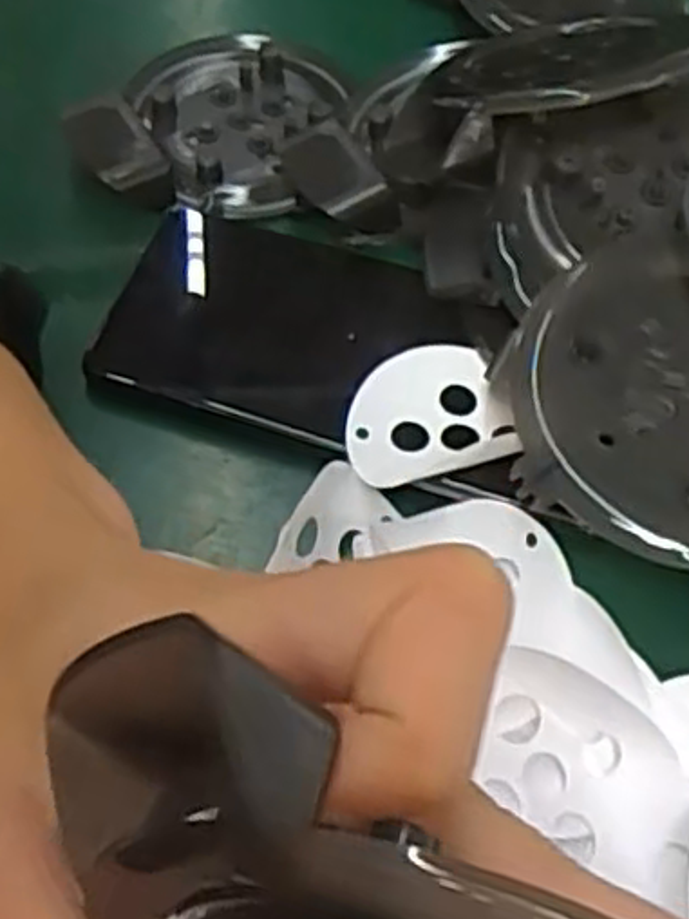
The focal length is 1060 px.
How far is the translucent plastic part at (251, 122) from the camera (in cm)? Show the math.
Endpoints: (69, 143), (386, 179)
Real size ~ 11.0 cm
Size in the image = sqrt((386 - 69)**2 + (179 - 143)**2) = 319 px
Depth = focal length * real size / size in the image = 1060 * 11.0 / 319 = 36.6 cm
